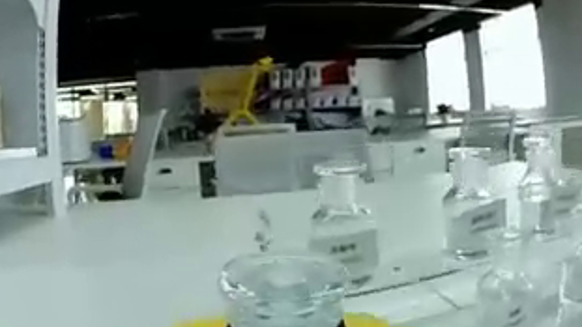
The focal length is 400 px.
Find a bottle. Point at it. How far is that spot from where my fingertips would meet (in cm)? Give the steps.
Where the fingertips would meet: at (273, 275), depth ~ 12.4 cm
Bottle: at (341, 225), depth ~ 25.9 cm
Forward = object depth - fingertip depth = 25.9 - 12.4 = 13.5 cm
Right of the fingertips ~ 4.3 cm
Down from the fingertips ~ 1.8 cm
Total distance = sqrt(forward**2 + right**2 + down**2) = sqrt(13.5**2 + 4.3**2 + 1.8**2) = 14.3 cm
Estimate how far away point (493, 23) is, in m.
4.899
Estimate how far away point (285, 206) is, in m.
0.847
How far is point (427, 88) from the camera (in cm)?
518.7
